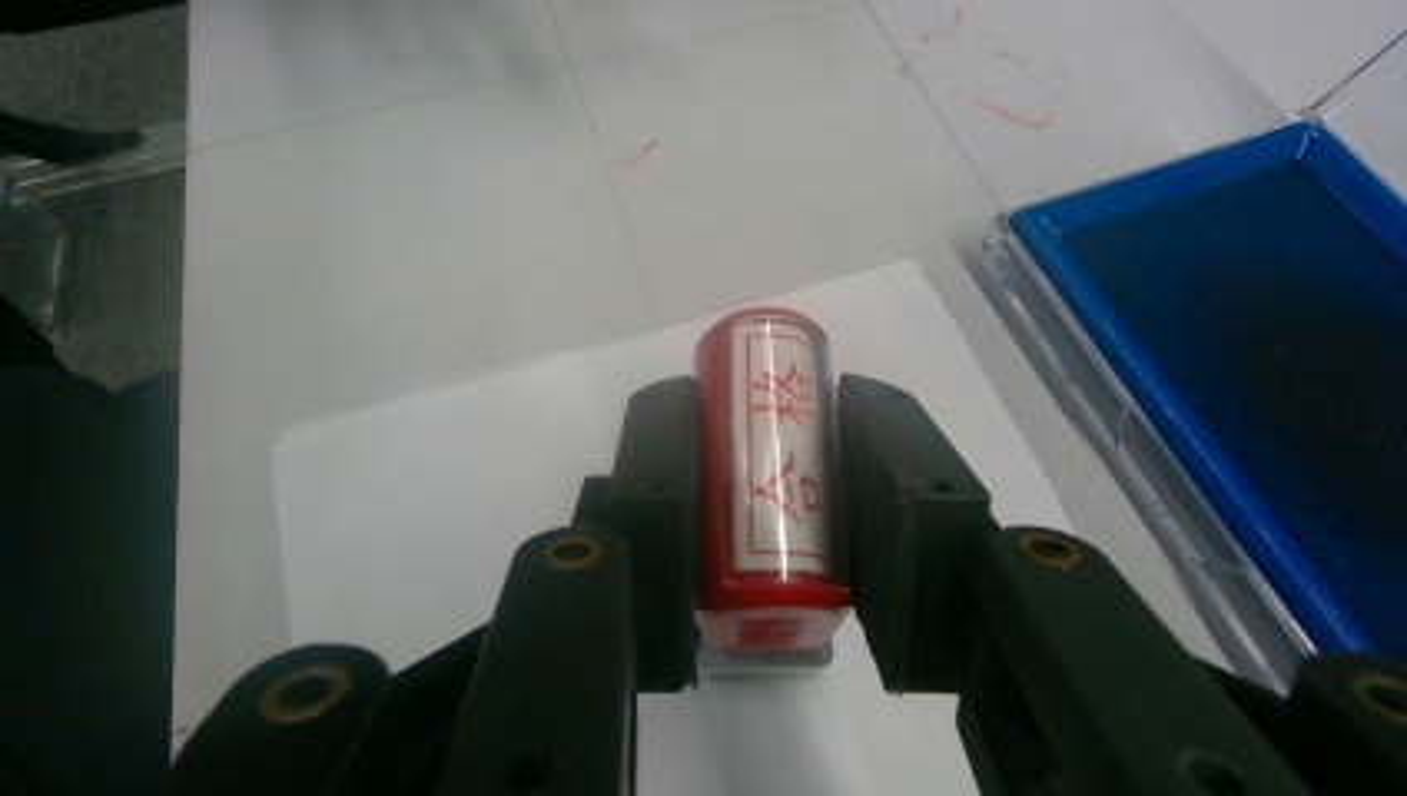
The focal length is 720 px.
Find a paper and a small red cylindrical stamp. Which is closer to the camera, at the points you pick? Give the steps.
Paper: at (426, 479), depth ≈ 14.7 cm
Small red cylindrical stamp: at (774, 595), depth ≈ 8.3 cm
Comparison: 8.3 < 14.7
Closer: small red cylindrical stamp
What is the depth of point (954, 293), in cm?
17.1
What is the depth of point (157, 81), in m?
1.239
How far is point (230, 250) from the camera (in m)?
0.178
